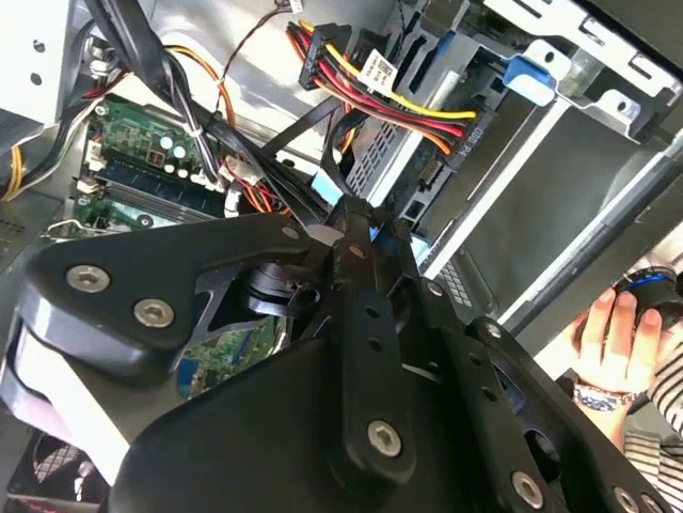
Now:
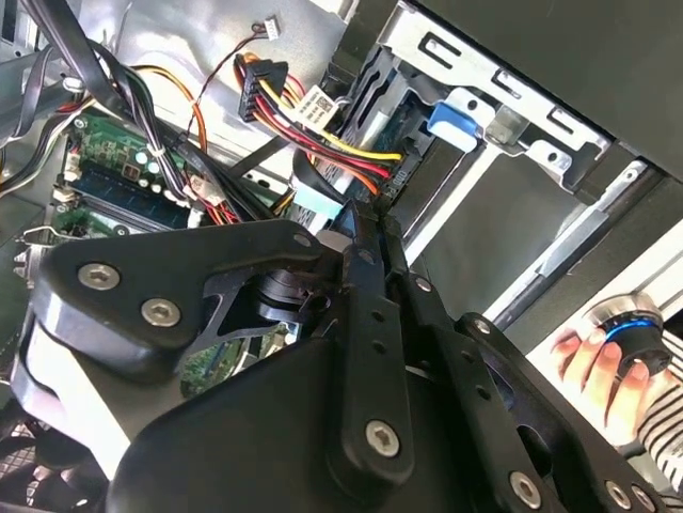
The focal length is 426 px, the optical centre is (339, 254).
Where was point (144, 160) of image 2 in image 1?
[169, 145]
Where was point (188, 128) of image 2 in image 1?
[216, 108]
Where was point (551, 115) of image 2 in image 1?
[631, 62]
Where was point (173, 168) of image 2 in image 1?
[210, 148]
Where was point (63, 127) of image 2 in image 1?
[84, 116]
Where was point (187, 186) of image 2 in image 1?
[223, 167]
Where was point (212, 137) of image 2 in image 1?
[237, 117]
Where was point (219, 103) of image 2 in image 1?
[242, 81]
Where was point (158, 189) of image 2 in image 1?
[184, 174]
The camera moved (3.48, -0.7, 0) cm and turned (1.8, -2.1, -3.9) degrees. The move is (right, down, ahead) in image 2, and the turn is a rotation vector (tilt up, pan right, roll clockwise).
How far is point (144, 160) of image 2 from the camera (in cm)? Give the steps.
Same point in image 1: (169, 145)
Lens distortion: small
Corrected for the turn = (169, 145) rotated by (-1.8, 2.1, 3.9) degrees = (195, 150)
Disparity in x = 195 - 144 = 51 px
Pixels from centre = 195 - 339 = -144 px
Depth = (focal length × move right - pixels from centre × move ahead) / disparity = (426 × 3.48 - (-144) × 0) / 51 = (1482.48 - 0) / 51 = 1482.48 / 51 = 29.1 cm
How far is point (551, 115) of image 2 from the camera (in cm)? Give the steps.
Same point in image 1: (631, 62)
Lens distortion: small
Corrected for the turn = (631, 62) rotated by (-1.8, 2.1, 3.9) degrees = (663, 94)
Disparity in x = 663 - 551 = 112 px
Pixels from centre = 663 - 339 = 324 px
Depth = (focal length × move right - pixels from centre × move ahead) / disparity = (426 × 3.48 - 324 × 0) / 112 = (1482.48 - 0) / 112 = 1482.48 / 112 = 13.2 cm
